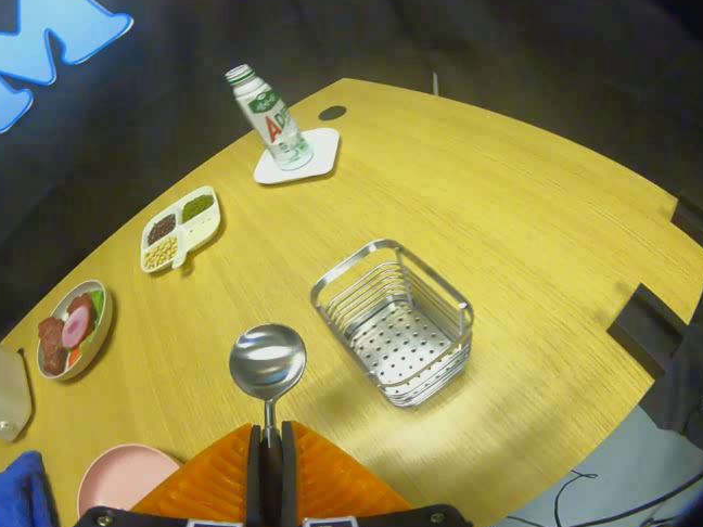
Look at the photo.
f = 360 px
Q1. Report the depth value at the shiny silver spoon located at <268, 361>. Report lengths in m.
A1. About 0.150 meters.

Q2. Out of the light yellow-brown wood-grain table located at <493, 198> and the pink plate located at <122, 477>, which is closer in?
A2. The pink plate is nearer the lens.

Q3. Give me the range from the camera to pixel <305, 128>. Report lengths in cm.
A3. Maybe 63.6 centimeters.

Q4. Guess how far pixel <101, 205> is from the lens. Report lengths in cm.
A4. It's 58.2 centimeters away.

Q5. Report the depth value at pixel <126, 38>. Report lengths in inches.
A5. I'd say 16.8 inches.

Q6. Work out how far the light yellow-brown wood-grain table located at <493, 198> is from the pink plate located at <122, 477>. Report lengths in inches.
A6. They're about 20.4 inches apart.

